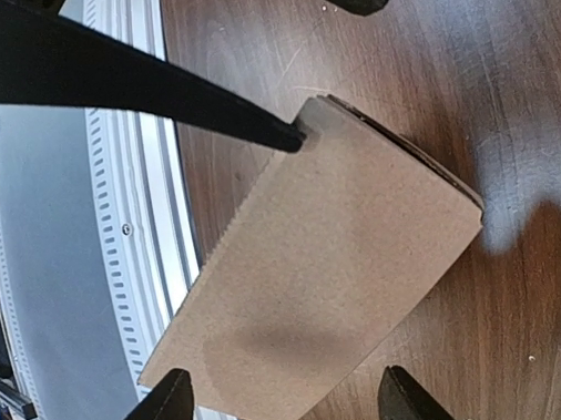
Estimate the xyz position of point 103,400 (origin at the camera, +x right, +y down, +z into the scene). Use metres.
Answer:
(-0.206, 0.227, 0.371)

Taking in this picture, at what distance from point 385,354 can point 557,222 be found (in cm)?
12.6

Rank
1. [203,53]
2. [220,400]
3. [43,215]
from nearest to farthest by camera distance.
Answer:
[220,400], [203,53], [43,215]

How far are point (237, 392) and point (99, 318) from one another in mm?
297

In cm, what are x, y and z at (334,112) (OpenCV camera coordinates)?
(1.3, -2.4, 8.9)

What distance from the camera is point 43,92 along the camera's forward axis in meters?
0.047

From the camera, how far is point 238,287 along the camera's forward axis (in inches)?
4.26

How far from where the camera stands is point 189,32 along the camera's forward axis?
0.924 ft

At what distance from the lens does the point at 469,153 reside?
0.187 meters

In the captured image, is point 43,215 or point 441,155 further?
point 43,215

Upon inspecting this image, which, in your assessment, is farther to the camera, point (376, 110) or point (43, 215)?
point (43, 215)

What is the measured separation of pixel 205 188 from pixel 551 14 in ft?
0.855

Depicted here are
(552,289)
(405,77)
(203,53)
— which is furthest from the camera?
(203,53)

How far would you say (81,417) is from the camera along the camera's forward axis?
40.8 centimetres

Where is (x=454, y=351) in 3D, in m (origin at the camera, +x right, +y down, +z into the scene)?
(0.100, 0.084, 0.193)

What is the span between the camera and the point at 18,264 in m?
0.471

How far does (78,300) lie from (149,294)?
138mm

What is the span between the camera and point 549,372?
163 mm

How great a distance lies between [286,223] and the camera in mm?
101

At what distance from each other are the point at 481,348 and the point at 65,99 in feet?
0.728

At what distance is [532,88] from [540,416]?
189mm

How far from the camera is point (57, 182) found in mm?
389

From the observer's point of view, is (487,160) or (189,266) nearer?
(487,160)
